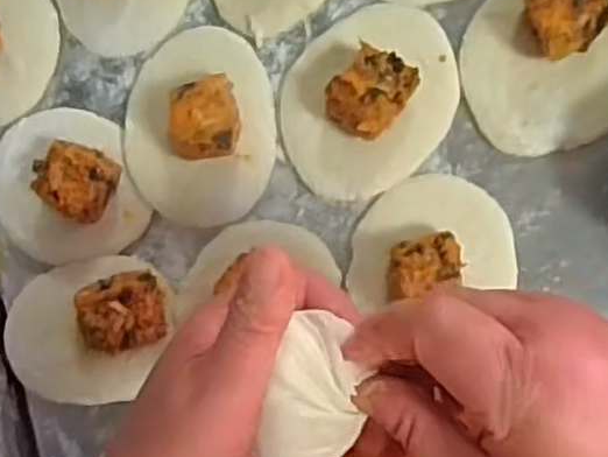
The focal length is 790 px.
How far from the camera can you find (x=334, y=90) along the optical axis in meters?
0.40

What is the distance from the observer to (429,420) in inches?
9.97

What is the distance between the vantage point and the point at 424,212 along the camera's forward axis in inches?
16.47

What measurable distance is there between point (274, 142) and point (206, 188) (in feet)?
0.15

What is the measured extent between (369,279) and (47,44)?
8.99 inches

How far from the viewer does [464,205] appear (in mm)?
418

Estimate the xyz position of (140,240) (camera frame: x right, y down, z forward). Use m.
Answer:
(-0.092, 0.007, 0.443)

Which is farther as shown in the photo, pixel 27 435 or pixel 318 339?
pixel 27 435

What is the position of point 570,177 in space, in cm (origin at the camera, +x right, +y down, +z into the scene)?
(13.9, -2.6, 42.1)

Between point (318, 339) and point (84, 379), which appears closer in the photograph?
point (318, 339)

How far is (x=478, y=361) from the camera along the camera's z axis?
22.4cm

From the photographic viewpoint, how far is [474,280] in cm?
41.5

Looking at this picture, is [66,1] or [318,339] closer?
[318,339]

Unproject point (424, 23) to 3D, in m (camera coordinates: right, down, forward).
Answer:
(0.064, -0.109, 0.429)

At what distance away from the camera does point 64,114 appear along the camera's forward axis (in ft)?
1.46

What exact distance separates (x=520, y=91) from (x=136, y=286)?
22.4cm

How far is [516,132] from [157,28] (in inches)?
8.07

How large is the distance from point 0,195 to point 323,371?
0.27 metres

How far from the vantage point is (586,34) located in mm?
392

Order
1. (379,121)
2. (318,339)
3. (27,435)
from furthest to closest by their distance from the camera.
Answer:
(27,435), (379,121), (318,339)

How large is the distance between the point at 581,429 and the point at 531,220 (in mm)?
214

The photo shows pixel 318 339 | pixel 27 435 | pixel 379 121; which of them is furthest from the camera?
pixel 27 435

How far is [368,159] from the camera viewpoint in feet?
1.40
